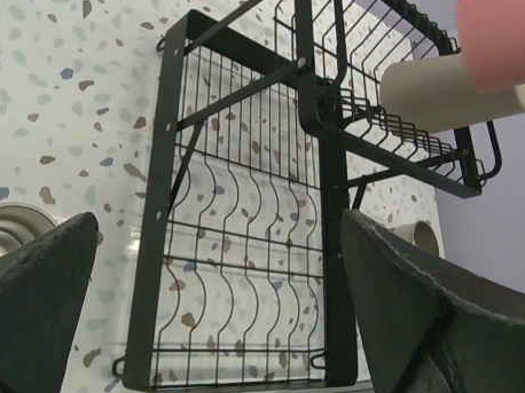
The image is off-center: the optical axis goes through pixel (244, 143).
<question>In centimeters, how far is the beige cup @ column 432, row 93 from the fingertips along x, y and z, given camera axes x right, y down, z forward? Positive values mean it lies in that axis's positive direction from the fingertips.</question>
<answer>19.4, -7.4, 29.0</answer>
